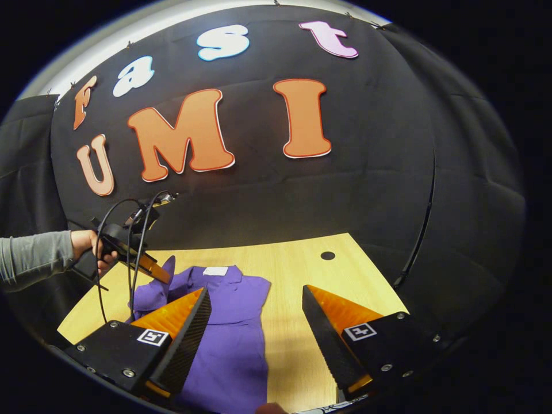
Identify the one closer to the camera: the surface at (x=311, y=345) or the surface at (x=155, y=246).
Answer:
surface at (x=311, y=345)
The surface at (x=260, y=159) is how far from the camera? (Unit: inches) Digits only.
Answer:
22.3
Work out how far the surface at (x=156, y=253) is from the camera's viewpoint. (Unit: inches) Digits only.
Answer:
28.9
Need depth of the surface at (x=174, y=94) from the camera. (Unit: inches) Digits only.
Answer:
16.6
